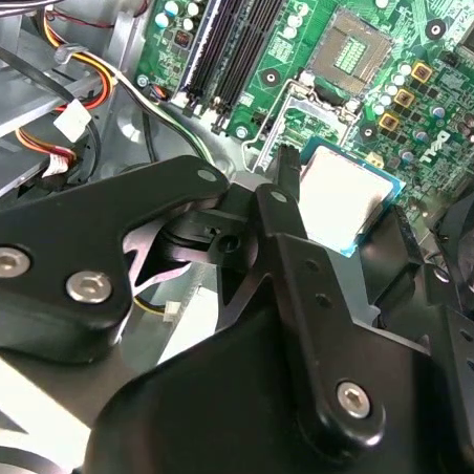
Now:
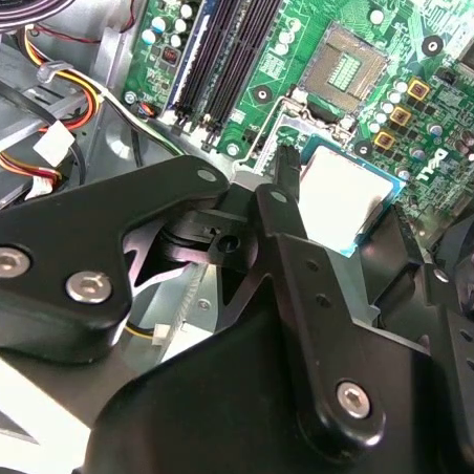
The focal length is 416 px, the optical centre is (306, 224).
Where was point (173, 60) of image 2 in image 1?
[185, 43]
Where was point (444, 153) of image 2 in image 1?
[446, 135]
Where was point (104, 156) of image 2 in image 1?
[116, 139]
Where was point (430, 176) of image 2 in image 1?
[433, 158]
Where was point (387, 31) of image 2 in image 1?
[392, 15]
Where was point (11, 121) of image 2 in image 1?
[29, 98]
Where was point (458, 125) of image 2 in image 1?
[460, 107]
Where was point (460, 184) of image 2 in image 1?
[462, 165]
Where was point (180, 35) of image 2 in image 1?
[193, 18]
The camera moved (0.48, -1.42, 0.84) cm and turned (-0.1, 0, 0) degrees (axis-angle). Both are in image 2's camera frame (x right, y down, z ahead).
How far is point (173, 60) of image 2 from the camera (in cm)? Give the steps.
In image 1: (185, 43)
Lens distortion: small
Corrected for the turn = (185, 43) rotated by (0.1, 0, 0) degrees = (185, 42)
Shift in y = 42 − 60 = -18 px
Pixels from centre = 42 − 224 = -182 px
Depth = (focal length × move down − pixels from centre × move ahead) / shift = (416 × (-1.42) − (-182) × 0.84) / (-18) = (-590.72 − (-152.88)) / (-18) = -437.84 / (-18) = 24.3 cm
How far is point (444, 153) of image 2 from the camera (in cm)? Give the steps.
In image 1: (446, 135)
Lens distortion: small
Corrected for the turn = (446, 135) rotated by (0.1, 0, 0) degrees = (446, 134)
Shift in y = 134 − 153 = -19 px
Pixels from centre = 134 − 224 = -90 px
Depth = (focal length × move down − pixels from centre × move ahead) / shift = (416 × (-1.42) − (-90) × 0.84) / (-19) = (-590.72 − (-75.6)) / (-19) = -515.12 / (-19) = 27.1 cm
